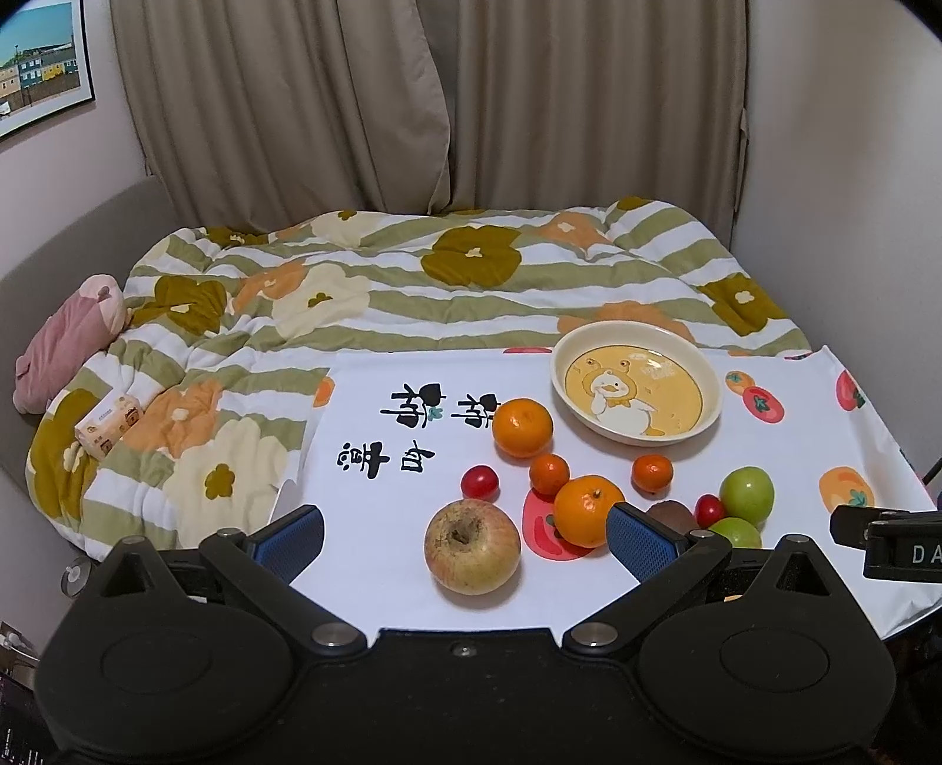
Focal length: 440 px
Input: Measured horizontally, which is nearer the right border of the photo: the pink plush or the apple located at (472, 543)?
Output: the apple
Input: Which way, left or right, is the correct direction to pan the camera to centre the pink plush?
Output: left
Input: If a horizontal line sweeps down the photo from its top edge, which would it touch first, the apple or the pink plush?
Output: the pink plush
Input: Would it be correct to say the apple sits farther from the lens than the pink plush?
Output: no
